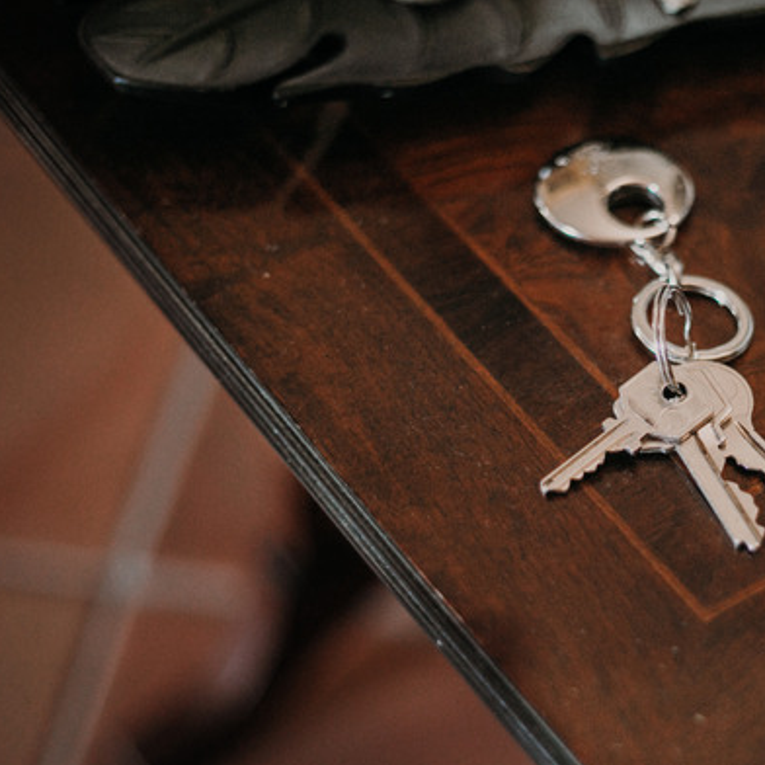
Side to side, the width of the bunch of keys is about 0.06 m.
Side to side, the width of the silver key at column 693, row 443 is about 0.02 m.
The longest visible dimension of the metal key ring at column 697, row 291 is 0.03 m.
